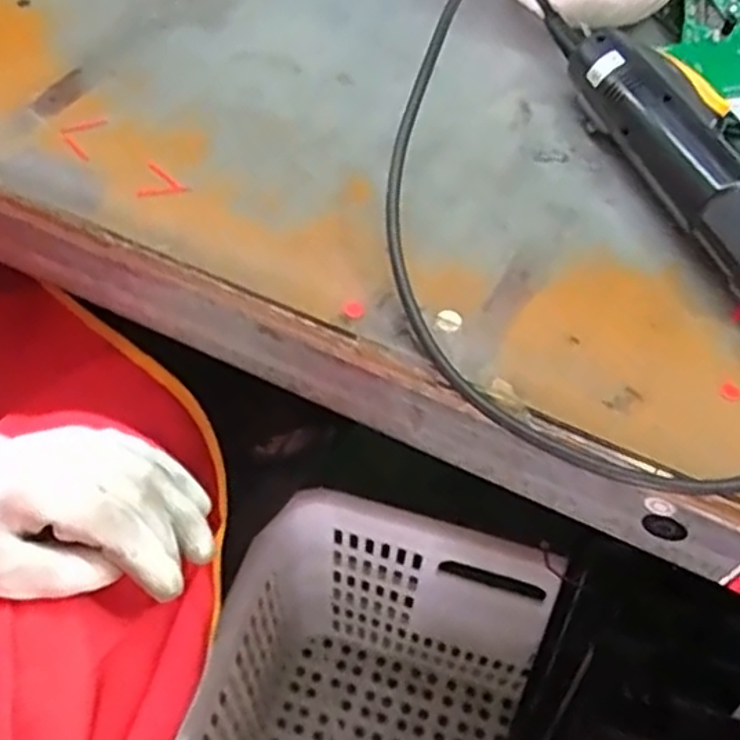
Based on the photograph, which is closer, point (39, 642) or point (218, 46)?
point (39, 642)

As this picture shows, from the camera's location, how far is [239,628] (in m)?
0.720

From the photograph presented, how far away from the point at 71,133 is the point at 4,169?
0.039 metres

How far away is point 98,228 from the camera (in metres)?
0.374

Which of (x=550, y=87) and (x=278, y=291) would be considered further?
(x=550, y=87)

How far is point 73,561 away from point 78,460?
50mm

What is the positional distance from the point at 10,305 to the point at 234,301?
0.885 feet

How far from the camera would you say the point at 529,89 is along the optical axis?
459mm

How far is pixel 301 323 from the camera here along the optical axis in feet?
1.168

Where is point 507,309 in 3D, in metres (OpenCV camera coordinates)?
(0.062, -0.027, 0.361)

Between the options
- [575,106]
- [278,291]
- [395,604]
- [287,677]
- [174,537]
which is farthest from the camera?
[287,677]

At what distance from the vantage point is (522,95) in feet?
1.486

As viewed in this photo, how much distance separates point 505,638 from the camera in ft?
2.856

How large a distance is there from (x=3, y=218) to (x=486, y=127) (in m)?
0.255

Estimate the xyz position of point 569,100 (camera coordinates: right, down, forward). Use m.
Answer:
(0.114, -0.154, 0.450)

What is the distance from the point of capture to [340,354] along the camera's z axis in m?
0.358

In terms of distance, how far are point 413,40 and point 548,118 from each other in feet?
0.324

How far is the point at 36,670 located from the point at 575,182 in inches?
13.65

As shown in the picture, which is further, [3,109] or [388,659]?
[388,659]

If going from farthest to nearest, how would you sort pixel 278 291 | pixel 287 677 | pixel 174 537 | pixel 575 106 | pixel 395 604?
pixel 287 677 → pixel 395 604 → pixel 575 106 → pixel 174 537 → pixel 278 291

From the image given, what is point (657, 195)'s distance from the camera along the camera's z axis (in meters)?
0.395

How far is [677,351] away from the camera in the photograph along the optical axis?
0.351 meters

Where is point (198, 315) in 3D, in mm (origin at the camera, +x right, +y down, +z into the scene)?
(-82, -27, 389)
